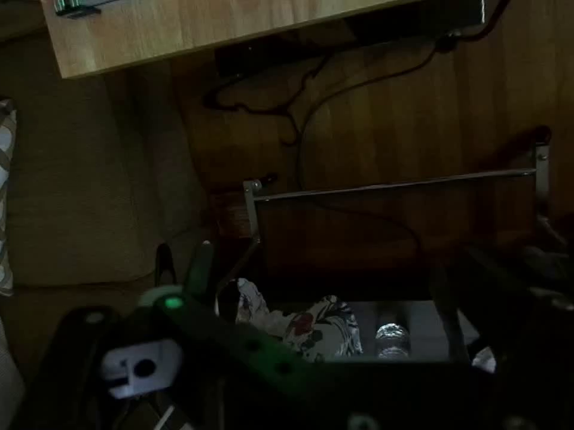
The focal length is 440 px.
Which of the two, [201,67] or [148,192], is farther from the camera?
[201,67]

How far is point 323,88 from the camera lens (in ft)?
3.763

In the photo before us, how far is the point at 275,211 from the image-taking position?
1277mm

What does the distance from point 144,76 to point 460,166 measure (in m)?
0.806

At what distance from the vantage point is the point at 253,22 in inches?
20.03

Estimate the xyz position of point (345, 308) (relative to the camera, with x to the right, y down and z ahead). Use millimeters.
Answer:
(88, 141, 671)

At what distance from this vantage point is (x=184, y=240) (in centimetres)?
110.4

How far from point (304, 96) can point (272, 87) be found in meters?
0.091

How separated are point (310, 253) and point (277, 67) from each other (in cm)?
52.9

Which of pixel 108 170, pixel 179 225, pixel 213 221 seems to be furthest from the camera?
pixel 213 221

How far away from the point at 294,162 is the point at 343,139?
0.147m

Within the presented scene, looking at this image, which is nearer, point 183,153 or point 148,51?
point 148,51

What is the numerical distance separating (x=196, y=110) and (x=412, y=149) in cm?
59.8

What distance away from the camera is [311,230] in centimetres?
127.0

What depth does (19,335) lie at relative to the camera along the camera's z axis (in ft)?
3.644

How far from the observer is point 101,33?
21.53 inches

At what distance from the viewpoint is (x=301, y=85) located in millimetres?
1155

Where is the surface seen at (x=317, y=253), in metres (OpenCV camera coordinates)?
(0.088, 0.113, 1.288)

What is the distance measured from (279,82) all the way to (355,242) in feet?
1.591

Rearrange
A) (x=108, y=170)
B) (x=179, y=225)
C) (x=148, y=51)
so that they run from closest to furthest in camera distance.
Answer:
(x=148, y=51), (x=108, y=170), (x=179, y=225)

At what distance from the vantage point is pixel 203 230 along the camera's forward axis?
122.0 centimetres

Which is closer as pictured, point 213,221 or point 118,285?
point 118,285

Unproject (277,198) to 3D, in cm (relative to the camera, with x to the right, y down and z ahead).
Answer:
(-3.0, -4.7, 125.1)
